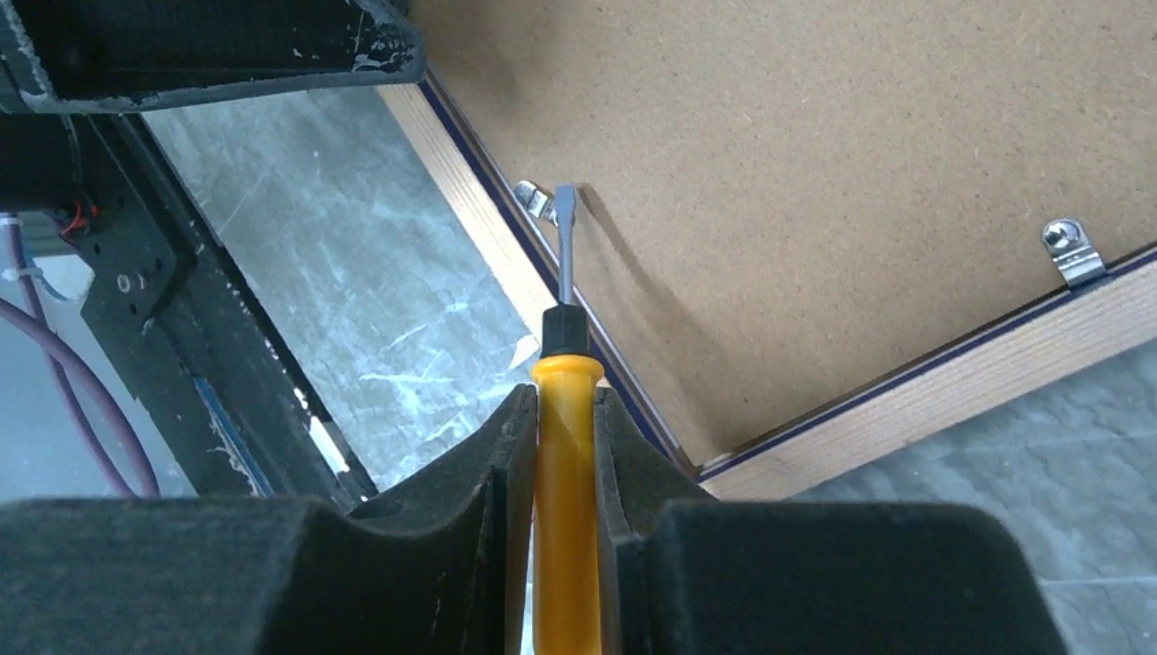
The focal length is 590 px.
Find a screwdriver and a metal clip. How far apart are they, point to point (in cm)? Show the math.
Screwdriver: pixel (568, 371), depth ≈ 14.9 cm
Metal clip: pixel (1066, 239), depth ≈ 13.6 cm
Gap across the image ≈ 12.0 cm
Depth gap = 14.9 - 13.6 = 1.3 cm
Straight-line distance = √(gap across the image² + depth gap²) = √(12.0² + 1.3²) = 12.1 cm
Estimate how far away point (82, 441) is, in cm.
39.5
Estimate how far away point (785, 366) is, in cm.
17.1
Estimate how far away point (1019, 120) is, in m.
0.135
